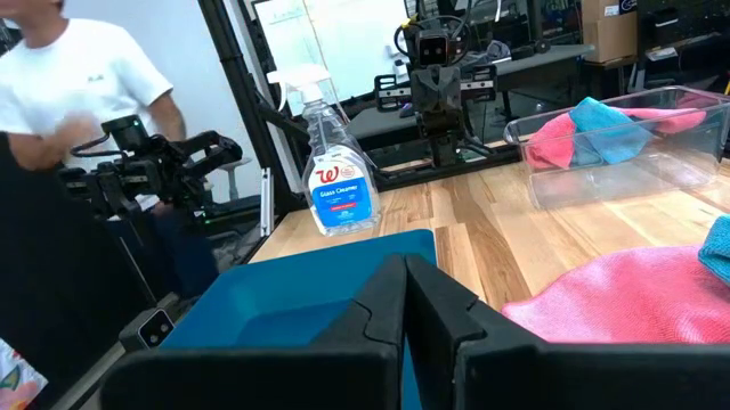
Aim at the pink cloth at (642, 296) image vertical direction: down
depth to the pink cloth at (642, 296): 11.3 inches
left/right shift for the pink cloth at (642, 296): right: 8.0 inches
